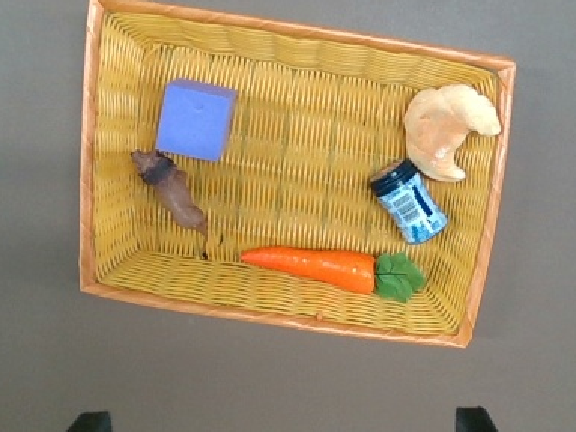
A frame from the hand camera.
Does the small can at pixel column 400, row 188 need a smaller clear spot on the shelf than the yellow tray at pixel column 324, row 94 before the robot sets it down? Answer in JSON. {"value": "yes"}
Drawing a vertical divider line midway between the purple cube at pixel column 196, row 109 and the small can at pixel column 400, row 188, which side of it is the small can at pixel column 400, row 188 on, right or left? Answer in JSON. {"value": "right"}
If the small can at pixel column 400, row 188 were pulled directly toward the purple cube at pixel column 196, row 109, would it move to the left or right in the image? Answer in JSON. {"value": "left"}
